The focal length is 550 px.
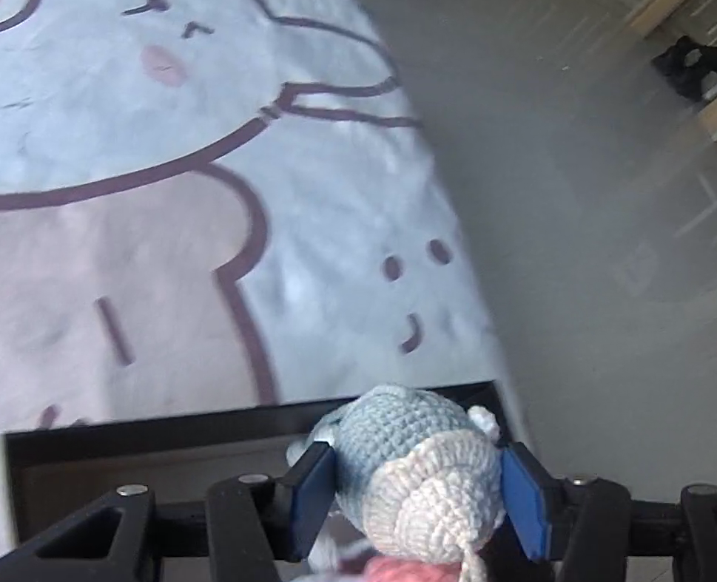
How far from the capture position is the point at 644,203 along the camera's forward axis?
967 millimetres

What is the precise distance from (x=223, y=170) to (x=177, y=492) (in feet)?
0.608

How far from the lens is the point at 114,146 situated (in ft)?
0.951

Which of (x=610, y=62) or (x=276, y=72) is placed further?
(x=610, y=62)

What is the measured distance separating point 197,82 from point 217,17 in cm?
8.8

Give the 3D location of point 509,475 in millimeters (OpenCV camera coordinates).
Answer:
(36, 45, 125)

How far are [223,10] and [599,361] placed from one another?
58.7 cm

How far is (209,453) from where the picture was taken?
0.217 metres

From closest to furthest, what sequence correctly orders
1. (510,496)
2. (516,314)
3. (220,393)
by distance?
(510,496) → (220,393) → (516,314)

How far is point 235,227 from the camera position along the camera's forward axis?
299 mm

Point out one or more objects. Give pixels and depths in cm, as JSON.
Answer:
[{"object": "grey-and-cream crochet toy", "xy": [421, 479], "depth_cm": 12.7}]

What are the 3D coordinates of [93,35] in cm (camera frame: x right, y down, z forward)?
(-18.9, -17.9, 32.5)

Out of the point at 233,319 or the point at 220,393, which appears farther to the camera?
the point at 233,319

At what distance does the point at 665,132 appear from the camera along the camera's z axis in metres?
1.265

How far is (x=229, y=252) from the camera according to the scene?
0.949 feet

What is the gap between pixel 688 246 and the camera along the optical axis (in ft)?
3.213

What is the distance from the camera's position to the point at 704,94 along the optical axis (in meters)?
1.585

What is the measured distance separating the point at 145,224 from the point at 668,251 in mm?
944
